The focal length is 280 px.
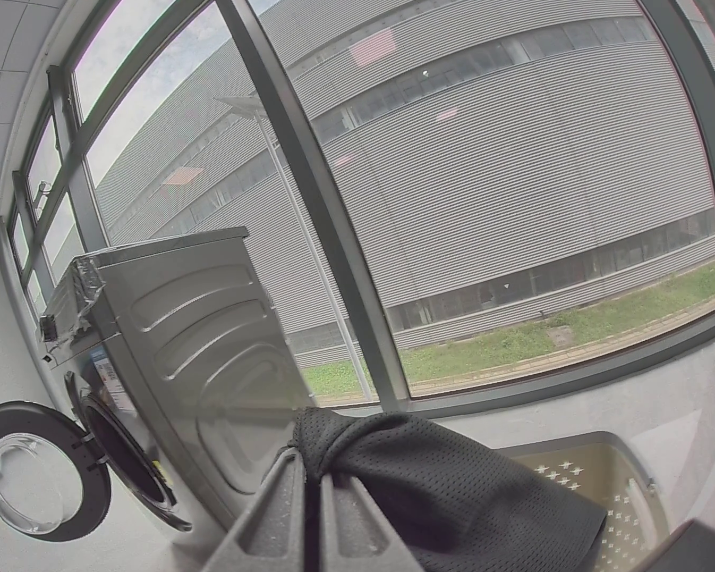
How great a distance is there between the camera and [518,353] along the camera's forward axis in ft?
3.070

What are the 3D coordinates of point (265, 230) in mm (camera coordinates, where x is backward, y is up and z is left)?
(-1025, 219, 351)

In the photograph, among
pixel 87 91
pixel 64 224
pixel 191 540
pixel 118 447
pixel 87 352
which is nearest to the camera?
pixel 87 352

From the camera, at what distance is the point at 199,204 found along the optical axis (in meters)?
1.071

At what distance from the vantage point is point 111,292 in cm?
28.8

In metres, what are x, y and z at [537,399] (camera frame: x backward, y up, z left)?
(-0.861, -0.383, -0.651)

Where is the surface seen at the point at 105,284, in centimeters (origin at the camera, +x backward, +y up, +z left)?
(-28.1, 0.8, 34.4)

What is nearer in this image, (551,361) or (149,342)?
(149,342)

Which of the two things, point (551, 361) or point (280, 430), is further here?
point (551, 361)

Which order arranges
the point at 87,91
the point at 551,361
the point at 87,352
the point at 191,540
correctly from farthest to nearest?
1. the point at 87,91
2. the point at 551,361
3. the point at 191,540
4. the point at 87,352

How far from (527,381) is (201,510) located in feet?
3.479

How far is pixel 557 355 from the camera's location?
2.943ft

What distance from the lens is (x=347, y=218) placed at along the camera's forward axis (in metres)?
0.939

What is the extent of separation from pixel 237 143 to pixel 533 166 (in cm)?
104.6

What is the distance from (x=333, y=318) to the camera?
3.434 feet

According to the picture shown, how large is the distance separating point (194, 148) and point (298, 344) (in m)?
0.985

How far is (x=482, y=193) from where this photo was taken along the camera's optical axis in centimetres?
84.1

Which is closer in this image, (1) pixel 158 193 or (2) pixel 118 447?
(2) pixel 118 447

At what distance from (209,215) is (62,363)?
0.856m

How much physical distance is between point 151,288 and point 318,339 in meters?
0.786

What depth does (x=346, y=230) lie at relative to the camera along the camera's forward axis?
0.889m

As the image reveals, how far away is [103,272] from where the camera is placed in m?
0.283

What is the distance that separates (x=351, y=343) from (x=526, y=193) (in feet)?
2.638
